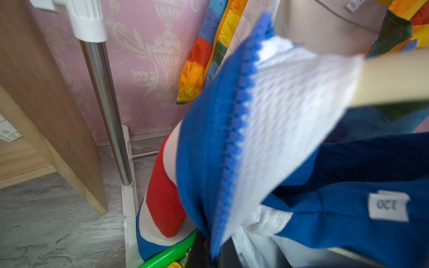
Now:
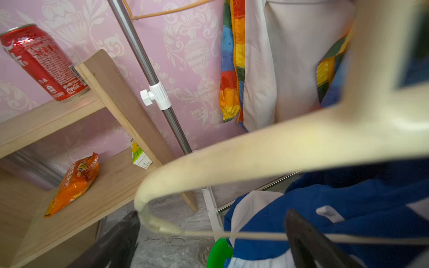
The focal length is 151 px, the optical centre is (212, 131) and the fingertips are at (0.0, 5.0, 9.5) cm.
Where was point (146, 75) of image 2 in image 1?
out of view
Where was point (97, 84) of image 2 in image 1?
out of view
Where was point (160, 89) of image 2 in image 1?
out of view
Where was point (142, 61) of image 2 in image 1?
out of view
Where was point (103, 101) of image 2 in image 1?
out of view
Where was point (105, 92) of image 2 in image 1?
out of view
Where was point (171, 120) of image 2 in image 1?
[98, 68]
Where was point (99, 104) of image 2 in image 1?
out of view
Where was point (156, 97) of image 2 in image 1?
[72, 4]
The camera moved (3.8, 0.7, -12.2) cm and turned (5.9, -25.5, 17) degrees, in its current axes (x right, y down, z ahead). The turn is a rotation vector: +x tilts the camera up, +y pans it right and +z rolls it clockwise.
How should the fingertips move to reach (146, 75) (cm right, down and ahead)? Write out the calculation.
Match in image 1: out of view, so can't triangulate
Estimated depth: about 27.6 cm
Right of the camera: about -12.1 cm
Down from the camera: about -9.6 cm
Offset = (right, down, depth) - fingertips = (-12.1, -9.6, 27.6) - (0.0, 5.0, 9.5) = (-12.1, -14.6, 18.1) cm
If I closed now, would that point be between the fingertips? no
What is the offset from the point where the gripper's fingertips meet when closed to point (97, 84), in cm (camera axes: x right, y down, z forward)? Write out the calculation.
Match in image 1: out of view, so can't triangulate
Estimated depth: about 23.3 cm
Right of the camera: about -17.8 cm
Down from the camera: about -6.9 cm
Offset = (right, down, depth) - fingertips = (-17.8, -6.9, 23.3) - (0.0, 5.0, 9.5) = (-17.8, -11.9, 13.8) cm
If I closed now, would that point be between the fingertips? no
